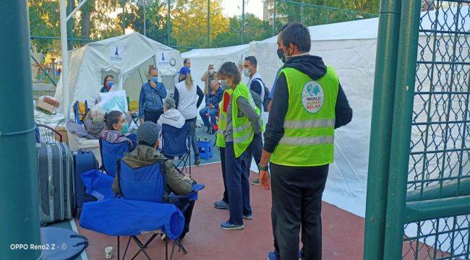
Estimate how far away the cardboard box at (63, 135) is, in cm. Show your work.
Edges: (64, 126), (67, 144)
Real size ≈ 32.9 cm
Apparent size = sqrt((67 - 64)^2 + (144 - 126)^2) = 18 px
Focal length ≈ 400 px
Depth = focal length * real size / apparent size = 400 * 32.9 / 18 = 731.1 cm
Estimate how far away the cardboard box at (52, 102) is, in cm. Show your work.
Edges: (43, 97), (59, 105)
Real size ≈ 41.3 cm
Apparent size = sqrt((59 - 43)^2 + (105 - 97)^2) = 18 px
Depth = focal length * real size / apparent size = 400 * 41.3 / 18 = 917.8 cm
